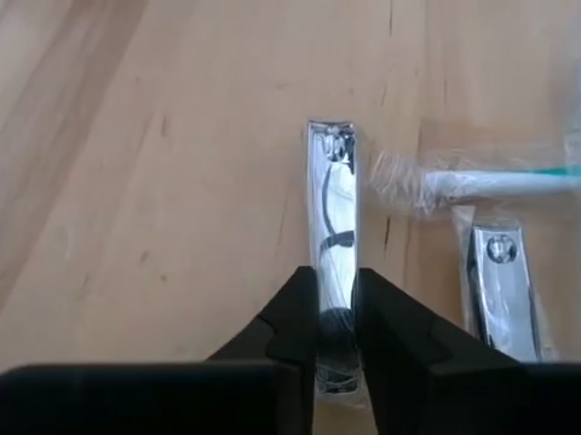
* **the nail clipper seen at 333,218 depth (from camera) (m):** 0.109
* **the bench seen at 93,181 depth (from camera) (m):** 0.122
* **the spot at 352,359 depth (from camera) (m):** 0.095
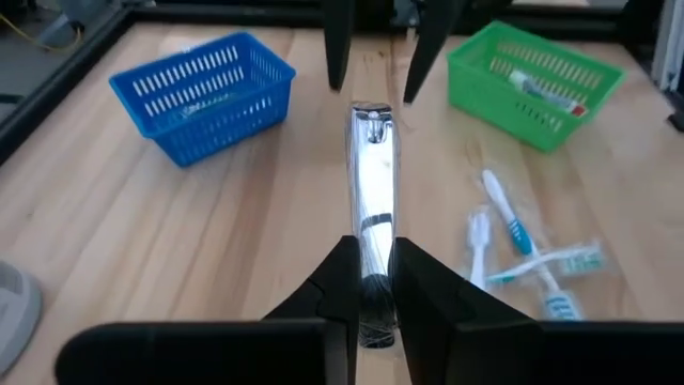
* **the shiny metal nail clipper seen at 372,170 depth (from camera) (m):** 0.116
* **the spot at 185,218 depth (from camera) (m):** 0.304
* **the spot at 445,183 depth (from camera) (m):** 0.331
